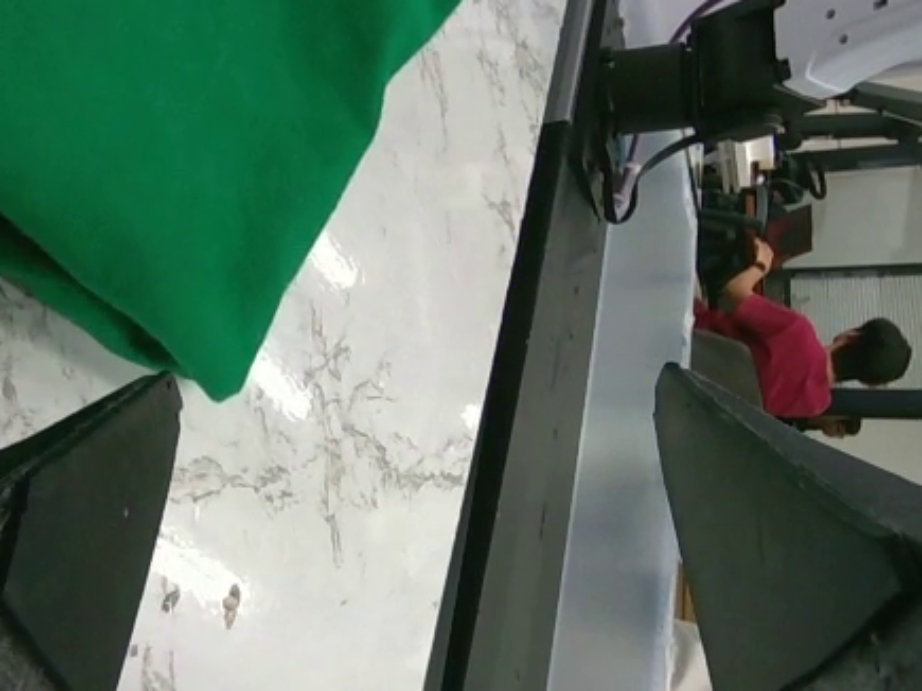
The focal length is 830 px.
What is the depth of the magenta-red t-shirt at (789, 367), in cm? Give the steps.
Actual size ≈ 41.6 cm
Edge pixels: (738, 307), (825, 410)
Apparent size = √((825 − 738)² + (410 − 307)²) = 135 px
Distance from the camera = focal length × actual size / apparent size = 830 × 41.6 / 135 = 255.8 cm
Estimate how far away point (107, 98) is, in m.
0.145
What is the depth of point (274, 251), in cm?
19.8
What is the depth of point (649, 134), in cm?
65.9
